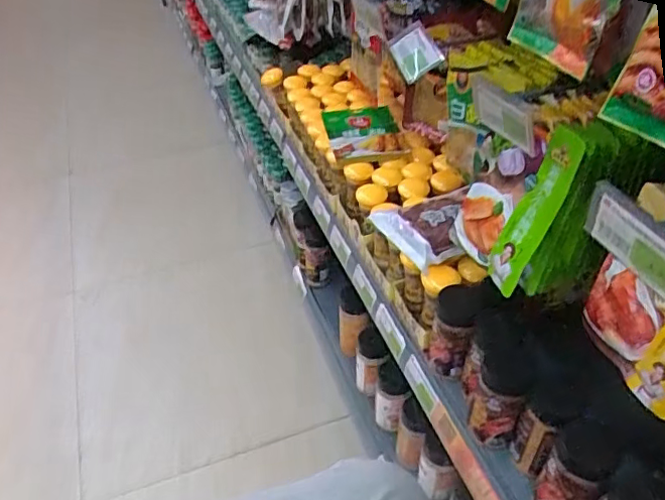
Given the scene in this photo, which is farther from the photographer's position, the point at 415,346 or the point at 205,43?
the point at 205,43

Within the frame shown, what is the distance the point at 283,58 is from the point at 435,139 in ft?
1.476

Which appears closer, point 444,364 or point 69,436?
point 444,364

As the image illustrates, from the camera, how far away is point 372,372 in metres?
0.912

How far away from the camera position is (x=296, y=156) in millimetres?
1094

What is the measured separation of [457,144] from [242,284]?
83.2cm

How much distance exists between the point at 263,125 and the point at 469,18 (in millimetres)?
685

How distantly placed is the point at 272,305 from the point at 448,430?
707 mm

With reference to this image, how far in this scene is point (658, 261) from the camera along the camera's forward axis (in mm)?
385

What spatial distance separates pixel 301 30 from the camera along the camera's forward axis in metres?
1.086

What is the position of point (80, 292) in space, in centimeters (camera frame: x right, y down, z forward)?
(-65.6, 11.1, 147.1)

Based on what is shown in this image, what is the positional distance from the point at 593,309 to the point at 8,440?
1.603 metres

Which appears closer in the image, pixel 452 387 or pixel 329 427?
pixel 452 387

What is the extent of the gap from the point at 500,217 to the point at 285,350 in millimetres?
836

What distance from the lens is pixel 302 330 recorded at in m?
1.229

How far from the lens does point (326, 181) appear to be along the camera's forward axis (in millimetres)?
985

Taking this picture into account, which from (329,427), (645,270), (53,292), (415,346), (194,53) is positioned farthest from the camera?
(194,53)

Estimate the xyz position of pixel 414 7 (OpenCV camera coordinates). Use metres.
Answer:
(0.104, -0.308, 0.719)

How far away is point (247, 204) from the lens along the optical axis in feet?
5.002

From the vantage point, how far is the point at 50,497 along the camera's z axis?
1493 mm

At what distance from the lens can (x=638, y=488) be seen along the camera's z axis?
49.0cm

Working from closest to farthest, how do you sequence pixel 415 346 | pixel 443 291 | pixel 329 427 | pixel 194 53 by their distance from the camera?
pixel 443 291 → pixel 415 346 → pixel 329 427 → pixel 194 53

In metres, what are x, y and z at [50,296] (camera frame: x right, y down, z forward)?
(-0.760, 0.126, 1.526)
